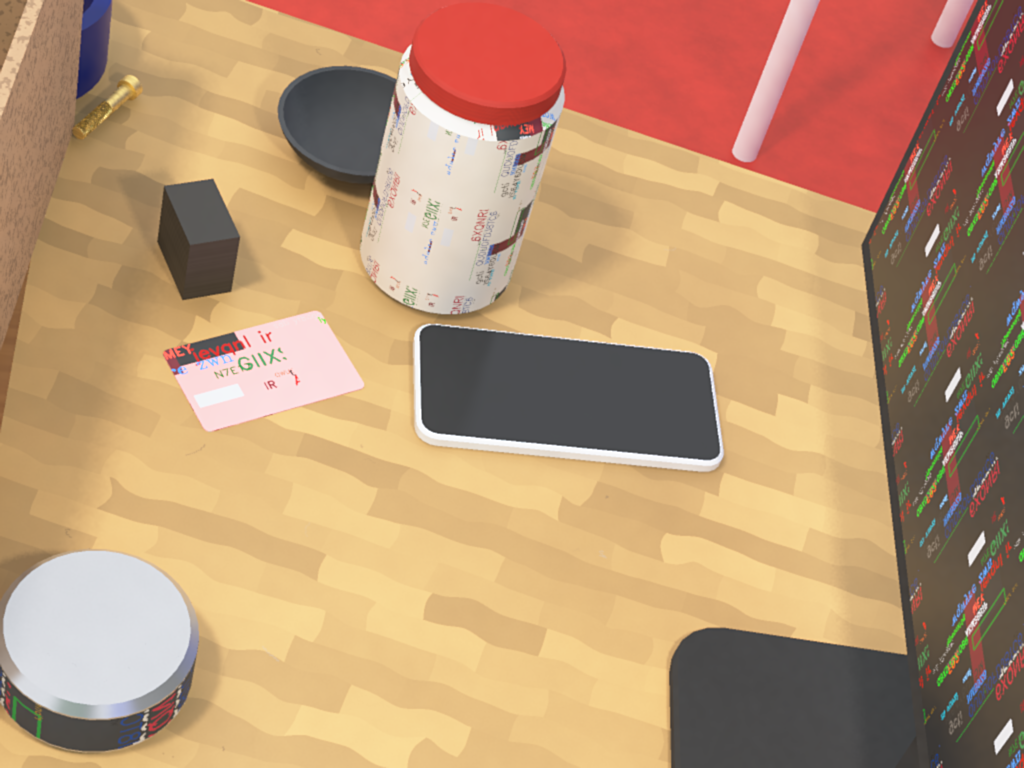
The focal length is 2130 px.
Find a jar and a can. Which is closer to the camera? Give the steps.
Jar: at (462, 157), depth ≈ 100.6 cm
Can: at (95, 650), depth ≈ 88.2 cm
Depths: 88.2 < 100.6
Answer: can
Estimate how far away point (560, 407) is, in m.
1.06
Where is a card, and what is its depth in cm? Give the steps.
Pixel: (262, 370)
Edges: (183, 392), (341, 347)
Size in pixels = √((341 − 183)² + (392 − 347)²) = 164 px
True size ≈ 8.5 cm
Depth = focal length × true size / size in pixels = 2130 × 8.5 / 164 = 110.4 cm
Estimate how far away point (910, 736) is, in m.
0.97
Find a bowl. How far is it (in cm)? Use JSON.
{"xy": [338, 120], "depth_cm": 116.8}
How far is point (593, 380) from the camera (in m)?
1.08
